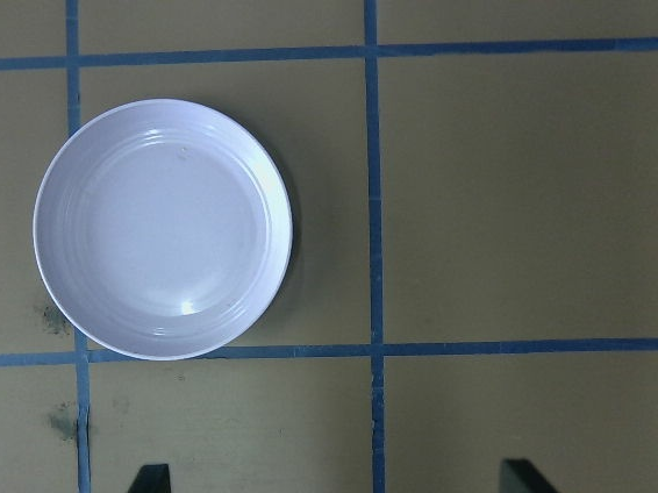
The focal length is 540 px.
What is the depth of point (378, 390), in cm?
43.1
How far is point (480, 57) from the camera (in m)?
0.424
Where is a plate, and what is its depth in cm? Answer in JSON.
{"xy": [163, 214], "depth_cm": 42.9}
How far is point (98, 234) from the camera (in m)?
0.429
